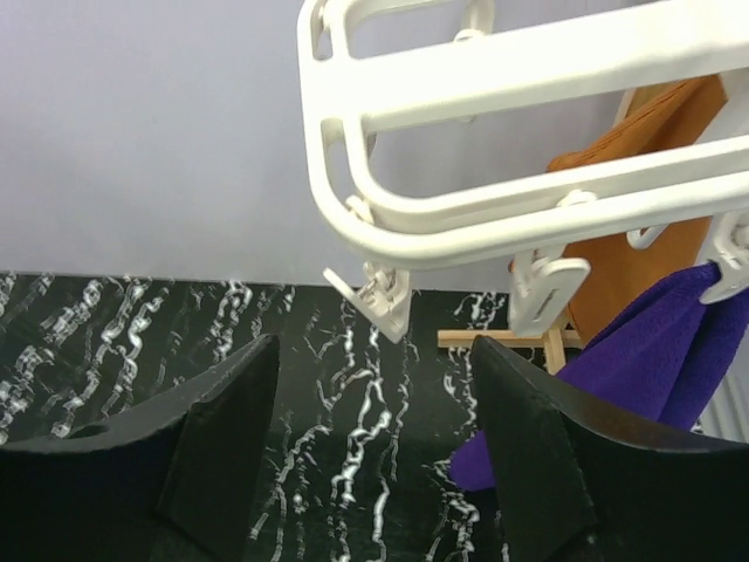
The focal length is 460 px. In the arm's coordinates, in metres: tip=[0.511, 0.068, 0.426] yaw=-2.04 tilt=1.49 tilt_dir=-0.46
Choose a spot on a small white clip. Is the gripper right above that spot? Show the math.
Small white clip: at (729, 242)
Where the gripper would land: (421, 529)
Offset right in the image ~ 0.125 m
Offset up in the image ~ 0.033 m
Image right, in the arm's axes = (cos(yaw), sin(yaw)) = (cos(-2.04), sin(-2.04)) = (-0.452, -0.892)
Image up, in the arm's axes = (-sin(yaw), cos(yaw)) = (0.892, -0.452)
Move = offset right * image right + offset up * image up = 0.125 * (-0.452, -0.892) + 0.033 * (0.892, -0.452) = (-0.027, -0.126) m
Target = tip + move = (0.511, 0.068) + (-0.027, -0.126) = (0.484, -0.058) m
Length of the move = sqrt((-0.027)**2 + (-0.126)**2) = 0.129 m
Lined up (within 0.02 m)? 0.129 >= 0.02, so no
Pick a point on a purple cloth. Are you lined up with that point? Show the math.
Purple cloth: at (659, 362)
Where the gripper would land: (421, 529)
Offset right in the image ~ 0.124 m
Offset up in the image ~ 0.023 m
Image right, in the arm's axes = (cos(yaw), sin(yaw)) = (cos(-2.04), sin(-2.04)) = (-0.452, -0.892)
Image up, in the arm's axes = (-sin(yaw), cos(yaw)) = (0.892, -0.452)
Move = offset right * image right + offset up * image up = 0.124 * (-0.452, -0.892) + 0.023 * (0.892, -0.452) = (-0.036, -0.121) m
Target = tip + move = (0.511, 0.068) + (-0.036, -0.121) = (0.475, -0.053) m
Length of the move = sqrt((-0.036)**2 + (-0.121)**2) = 0.126 m
Lined up (within 0.02 m)? 0.126 >= 0.02, so no
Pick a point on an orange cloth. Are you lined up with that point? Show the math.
Orange cloth: at (674, 117)
Where the gripper would land: (421, 529)
Offset right in the image ~ 0.159 m
Offset up in the image ~ 0.144 m
Image right, in the arm's axes = (cos(yaw), sin(yaw)) = (cos(-2.04), sin(-2.04)) = (-0.452, -0.892)
Image up, in the arm's axes = (-sin(yaw), cos(yaw)) = (0.892, -0.452)
Move = offset right * image right + offset up * image up = 0.159 * (-0.452, -0.892) + 0.144 * (0.892, -0.452) = (0.057, -0.207) m
Target = tip + move = (0.511, 0.068) + (0.057, -0.207) = (0.568, -0.139) m
Length of the move = sqrt(0.057**2 + (-0.207)**2) = 0.215 m
Lined up (within 0.02 m)? 0.215 >= 0.02, so no
